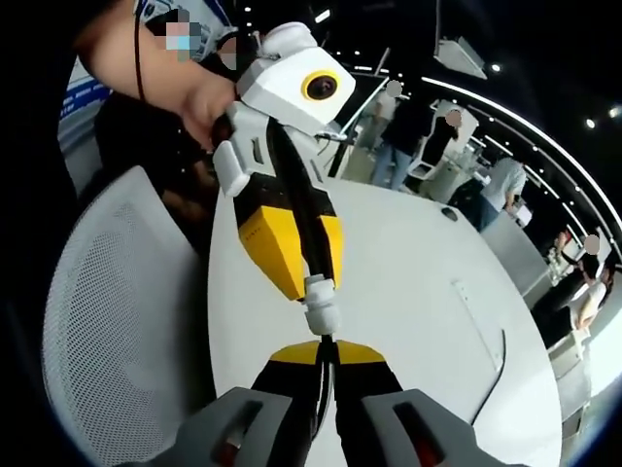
quick check: pixel [404, 254] or pixel [419, 223] closer to cam?
pixel [404, 254]
Which of these two is further from the camera: pixel [160, 335], pixel [195, 219]?
pixel [195, 219]
Report the depth value at pixel [371, 233].
51.2 cm
Let me know the depth of pixel [305, 130].
15.6 cm
How far off is pixel [270, 226] from whoever took this picture?
9.5 cm
Can you measure pixel [195, 219] to pixel [371, 233]?
55.0 cm
